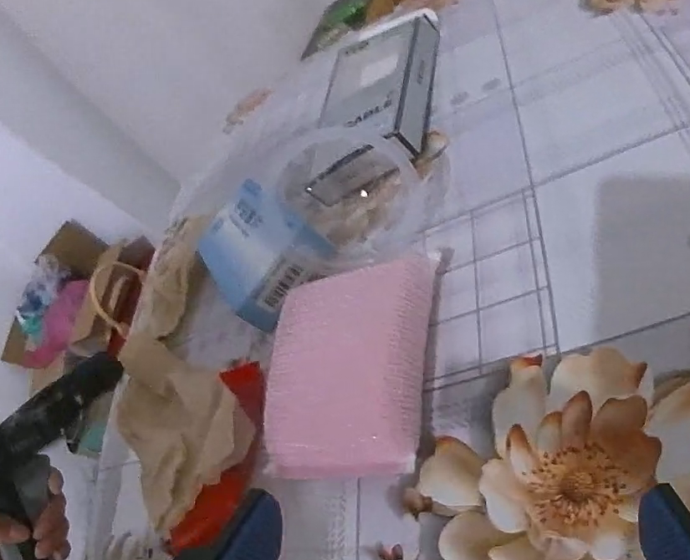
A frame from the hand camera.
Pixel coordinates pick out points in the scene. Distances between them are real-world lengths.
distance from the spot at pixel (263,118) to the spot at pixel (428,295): 40.4 centimetres
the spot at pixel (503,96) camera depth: 29.8 centimetres
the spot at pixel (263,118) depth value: 56.7 centimetres
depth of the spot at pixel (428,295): 23.7 centimetres
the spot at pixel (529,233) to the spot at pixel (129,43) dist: 118.1 centimetres
